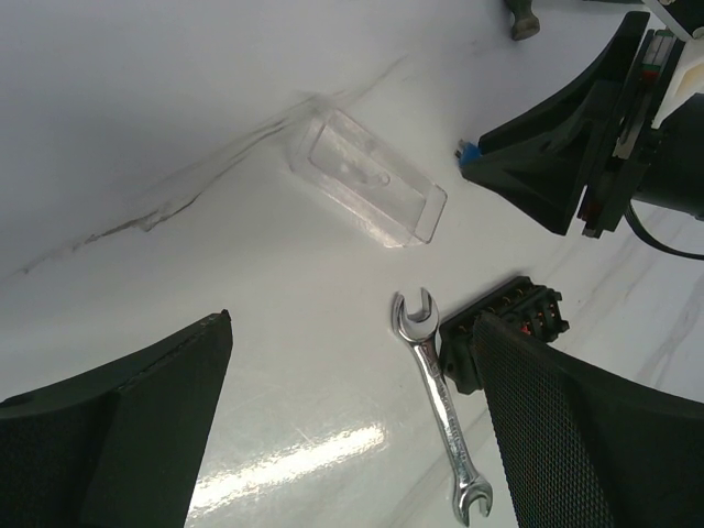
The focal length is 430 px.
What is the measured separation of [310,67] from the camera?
0.25 m

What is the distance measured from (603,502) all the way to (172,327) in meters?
0.19

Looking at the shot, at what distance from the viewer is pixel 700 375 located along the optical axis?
1.650 feet

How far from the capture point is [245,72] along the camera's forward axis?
0.745 feet

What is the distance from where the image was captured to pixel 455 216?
0.30 meters

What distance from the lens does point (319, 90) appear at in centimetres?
25.0

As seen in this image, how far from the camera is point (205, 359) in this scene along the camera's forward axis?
130mm

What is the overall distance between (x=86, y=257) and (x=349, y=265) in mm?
135

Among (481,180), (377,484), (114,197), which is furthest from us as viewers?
(481,180)

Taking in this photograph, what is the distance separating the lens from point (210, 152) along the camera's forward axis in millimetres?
217

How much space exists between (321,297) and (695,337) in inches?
19.45

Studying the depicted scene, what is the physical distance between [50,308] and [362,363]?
0.531 ft

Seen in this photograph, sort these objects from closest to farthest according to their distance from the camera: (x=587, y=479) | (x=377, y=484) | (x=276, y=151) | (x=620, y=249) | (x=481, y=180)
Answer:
1. (x=587, y=479)
2. (x=276, y=151)
3. (x=377, y=484)
4. (x=481, y=180)
5. (x=620, y=249)

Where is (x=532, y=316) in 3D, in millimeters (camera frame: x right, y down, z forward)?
(125, 35, 296)

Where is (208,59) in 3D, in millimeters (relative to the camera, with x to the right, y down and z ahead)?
(-73, -105, 218)

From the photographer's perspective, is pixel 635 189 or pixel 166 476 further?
pixel 635 189

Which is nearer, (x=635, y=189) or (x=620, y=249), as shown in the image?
(x=635, y=189)

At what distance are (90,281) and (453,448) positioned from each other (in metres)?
0.24

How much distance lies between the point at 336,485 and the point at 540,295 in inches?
7.50

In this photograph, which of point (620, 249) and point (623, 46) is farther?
point (620, 249)

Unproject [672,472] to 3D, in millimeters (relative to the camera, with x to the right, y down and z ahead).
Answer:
(46, 30, 61)

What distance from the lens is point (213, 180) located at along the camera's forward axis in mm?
218

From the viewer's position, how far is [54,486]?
6.7cm
